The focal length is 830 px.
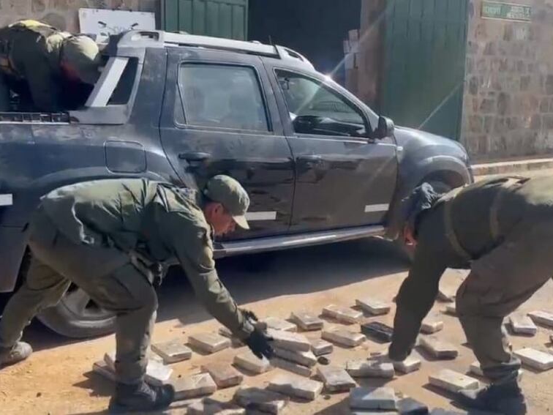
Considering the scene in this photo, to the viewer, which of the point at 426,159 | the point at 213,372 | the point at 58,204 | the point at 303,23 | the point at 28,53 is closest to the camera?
the point at 58,204

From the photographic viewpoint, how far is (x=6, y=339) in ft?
14.3

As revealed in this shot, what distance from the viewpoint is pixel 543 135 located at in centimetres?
1488

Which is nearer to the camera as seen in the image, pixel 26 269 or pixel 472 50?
pixel 26 269

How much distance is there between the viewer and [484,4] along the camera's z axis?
13.2 metres

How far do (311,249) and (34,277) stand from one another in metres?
3.57

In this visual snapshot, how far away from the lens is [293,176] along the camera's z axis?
5600mm

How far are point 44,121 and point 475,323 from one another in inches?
100

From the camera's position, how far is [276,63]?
581 cm

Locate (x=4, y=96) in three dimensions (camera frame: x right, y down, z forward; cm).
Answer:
(-178, -73, 548)

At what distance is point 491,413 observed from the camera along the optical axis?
4.18 metres

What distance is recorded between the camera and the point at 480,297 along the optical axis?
3.90 m

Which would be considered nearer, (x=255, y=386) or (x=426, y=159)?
(x=255, y=386)

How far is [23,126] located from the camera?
450cm

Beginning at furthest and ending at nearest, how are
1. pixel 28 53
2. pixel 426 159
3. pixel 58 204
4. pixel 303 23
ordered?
pixel 303 23 → pixel 426 159 → pixel 28 53 → pixel 58 204

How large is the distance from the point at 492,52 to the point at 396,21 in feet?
8.32

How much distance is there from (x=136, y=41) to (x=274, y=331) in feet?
6.53

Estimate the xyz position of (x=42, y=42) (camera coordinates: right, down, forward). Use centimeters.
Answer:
(-147, -104, 528)

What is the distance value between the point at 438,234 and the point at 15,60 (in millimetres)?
3006

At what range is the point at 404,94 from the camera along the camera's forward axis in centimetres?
1222

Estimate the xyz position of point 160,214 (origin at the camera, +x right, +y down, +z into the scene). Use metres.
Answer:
(-0.52, 0.03, 3.77)

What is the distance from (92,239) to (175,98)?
1672 mm
